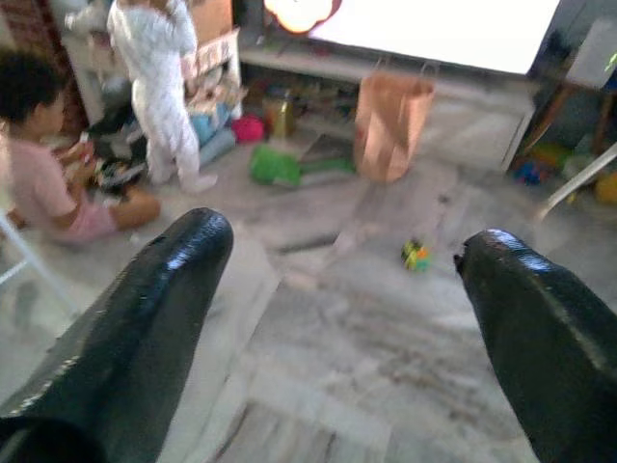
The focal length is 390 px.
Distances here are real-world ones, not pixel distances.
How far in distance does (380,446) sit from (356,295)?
38.3 centimetres

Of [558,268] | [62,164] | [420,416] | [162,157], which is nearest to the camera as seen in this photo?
[558,268]

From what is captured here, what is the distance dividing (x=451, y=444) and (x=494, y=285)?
2.916 ft

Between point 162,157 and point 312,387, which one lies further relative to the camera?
point 162,157

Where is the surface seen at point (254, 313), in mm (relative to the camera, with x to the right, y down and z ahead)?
(-137, 226, 1027)

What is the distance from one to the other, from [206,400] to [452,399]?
21.52 inches

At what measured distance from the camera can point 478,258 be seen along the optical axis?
9.2 centimetres

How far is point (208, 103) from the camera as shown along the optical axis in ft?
4.885

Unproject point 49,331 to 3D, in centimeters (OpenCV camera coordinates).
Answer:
(-62.9, 25.4, 95.7)

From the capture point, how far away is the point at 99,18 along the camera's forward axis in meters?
1.267

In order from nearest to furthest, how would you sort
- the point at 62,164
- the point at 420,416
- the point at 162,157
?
the point at 420,416 < the point at 62,164 < the point at 162,157

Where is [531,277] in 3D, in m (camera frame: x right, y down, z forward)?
(0.042, 0.009, 0.073)

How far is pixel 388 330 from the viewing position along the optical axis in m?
1.005

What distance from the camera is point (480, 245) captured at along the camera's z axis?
0.309 ft

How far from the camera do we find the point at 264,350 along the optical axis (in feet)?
3.114

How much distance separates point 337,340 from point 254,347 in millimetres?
204

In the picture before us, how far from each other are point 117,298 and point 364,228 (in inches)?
49.72

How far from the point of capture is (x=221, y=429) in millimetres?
816

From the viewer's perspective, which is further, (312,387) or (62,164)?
(62,164)

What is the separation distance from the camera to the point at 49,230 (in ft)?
3.564

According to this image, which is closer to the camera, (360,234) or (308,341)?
(308,341)

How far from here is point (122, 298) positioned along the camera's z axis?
0.060 m
